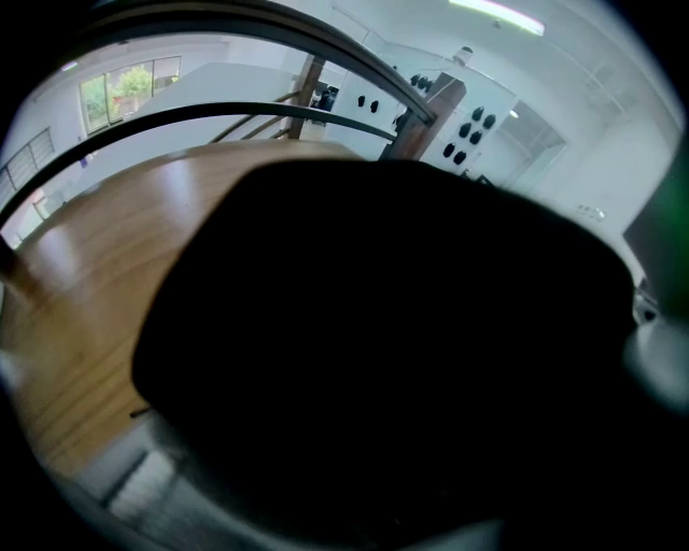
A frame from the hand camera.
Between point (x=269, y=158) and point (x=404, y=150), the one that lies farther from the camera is point (x=404, y=150).
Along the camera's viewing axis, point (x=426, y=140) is 0.82 m out.
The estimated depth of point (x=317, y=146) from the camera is 0.35 m.
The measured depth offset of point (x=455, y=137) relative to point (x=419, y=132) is 1.29 m.
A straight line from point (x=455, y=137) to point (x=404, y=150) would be 2.55 m long.
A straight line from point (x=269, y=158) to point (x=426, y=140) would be 1.08 m long.
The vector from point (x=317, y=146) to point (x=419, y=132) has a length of 0.82 m.
